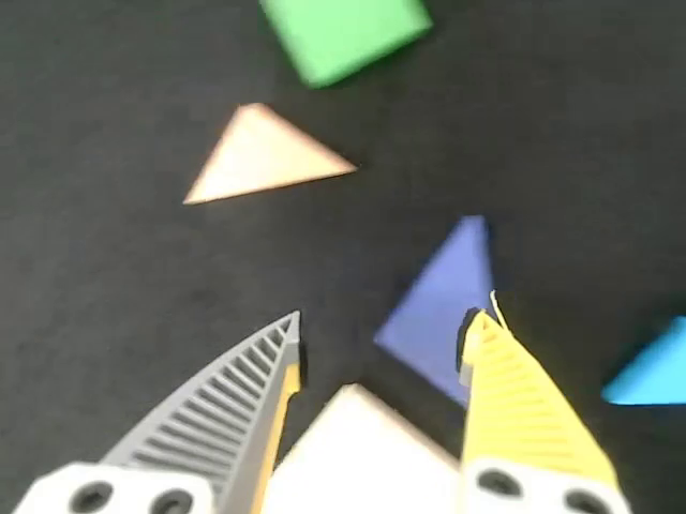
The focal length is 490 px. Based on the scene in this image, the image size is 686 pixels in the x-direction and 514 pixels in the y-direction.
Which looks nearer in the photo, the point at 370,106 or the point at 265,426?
the point at 265,426

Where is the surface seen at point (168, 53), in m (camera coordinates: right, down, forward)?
(-0.047, -0.057, 0.141)

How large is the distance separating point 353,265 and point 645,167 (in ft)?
0.276

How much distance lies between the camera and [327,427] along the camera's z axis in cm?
14.7

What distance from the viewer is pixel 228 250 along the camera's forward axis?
14.7 cm

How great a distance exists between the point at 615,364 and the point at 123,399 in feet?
0.486

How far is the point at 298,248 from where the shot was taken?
0.469 feet

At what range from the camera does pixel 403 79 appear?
13.6cm

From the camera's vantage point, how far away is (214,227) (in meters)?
0.148

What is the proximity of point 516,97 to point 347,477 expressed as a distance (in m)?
0.120

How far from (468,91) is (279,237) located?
0.219ft

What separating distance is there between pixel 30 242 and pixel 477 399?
0.440 feet

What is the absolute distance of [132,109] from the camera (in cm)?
14.4

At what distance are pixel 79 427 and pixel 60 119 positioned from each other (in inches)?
3.74

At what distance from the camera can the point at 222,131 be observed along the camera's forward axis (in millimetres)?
146

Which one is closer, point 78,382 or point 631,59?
point 631,59

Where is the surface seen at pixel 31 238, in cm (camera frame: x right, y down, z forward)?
(-9.0, -0.4, 14.8)

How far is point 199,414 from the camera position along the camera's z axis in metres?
0.088

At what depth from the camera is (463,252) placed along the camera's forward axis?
14.0cm

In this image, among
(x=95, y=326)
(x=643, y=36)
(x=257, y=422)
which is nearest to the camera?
(x=257, y=422)

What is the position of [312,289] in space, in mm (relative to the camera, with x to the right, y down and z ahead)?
(-6, 12, 144)

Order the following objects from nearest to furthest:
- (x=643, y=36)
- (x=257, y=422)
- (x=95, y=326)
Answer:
(x=257, y=422)
(x=643, y=36)
(x=95, y=326)

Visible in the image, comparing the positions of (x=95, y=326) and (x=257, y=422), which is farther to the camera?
(x=95, y=326)
